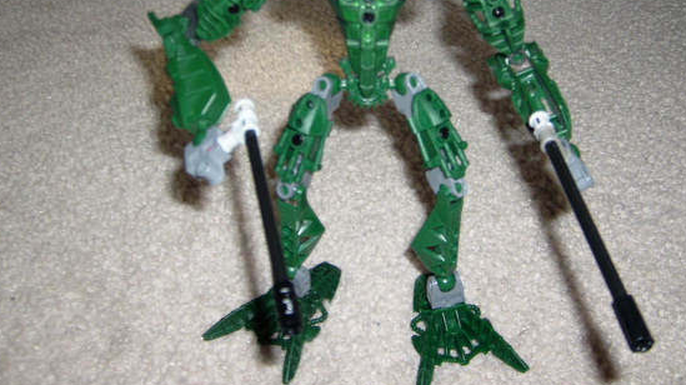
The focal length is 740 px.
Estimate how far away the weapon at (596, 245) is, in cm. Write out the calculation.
Opposite edges: (540, 110), (648, 350)
Real span ≈ 9.6 cm
Span in pixels = √((648 - 540)² + (350 - 110)²) = 263 px
Distance = focal length · real span / span in pixels = 740 · 9.6 / 263 = 27.0 cm
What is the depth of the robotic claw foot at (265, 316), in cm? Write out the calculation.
Opposite edges: (341, 270), (282, 376)
Real span ≈ 6.1 cm
Span in pixels = √((341 - 282)² + (376 - 270)²) = 121 px
Distance = focal length · real span / span in pixels = 740 · 6.1 / 121 = 37.3 cm
